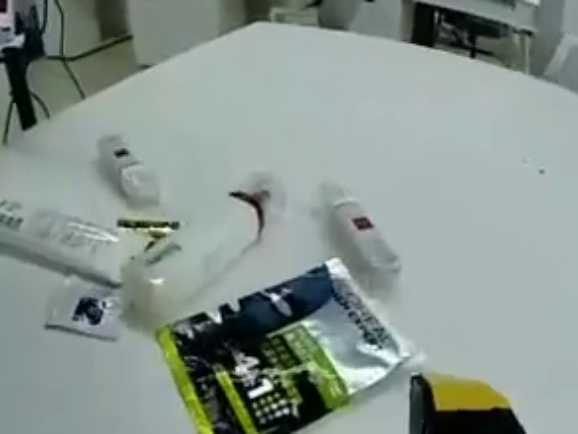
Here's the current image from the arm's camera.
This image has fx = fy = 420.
Please estimate how far the spot at pixel x=92, y=111 lies from the spot at pixel x=280, y=34. Give it in mm.
Answer: 600 millimeters.
Of the spot at pixel x=94, y=217 and the spot at pixel x=22, y=149, which lies nearer to the camera?
Answer: The spot at pixel x=94, y=217.
At what distance from the camera does the spot at pixel x=481, y=203 appear? Give it in mm.
Answer: 446 millimeters.
Need to know the nearer one: the spot at pixel x=246, y=153 or the spot at pixel x=92, y=111.
Answer: The spot at pixel x=246, y=153.
How far is the spot at pixel x=481, y=203 from the spot at pixel x=246, y=153? Give it in mm.
Answer: 286 millimeters.
I need to know: is the spot at pixel x=280, y=34 nearer the camera than the spot at pixel x=0, y=403 is? Yes or no?
Answer: No.
